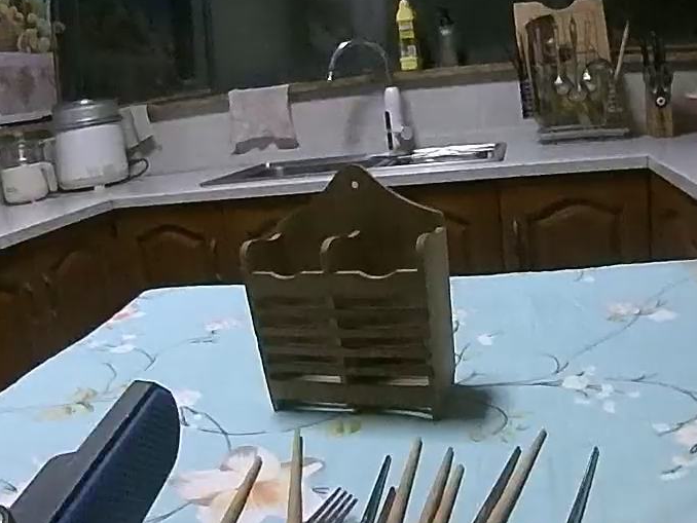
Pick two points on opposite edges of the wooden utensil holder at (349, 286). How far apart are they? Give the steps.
True span ≈ 18.9 cm
Opposite edges: (338, 171), (354, 408)
Apparent span = √((354 - 338)² + (408 - 171)²) = 238 px
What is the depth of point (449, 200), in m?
1.507
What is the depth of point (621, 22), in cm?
201.7
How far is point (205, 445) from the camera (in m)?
0.427
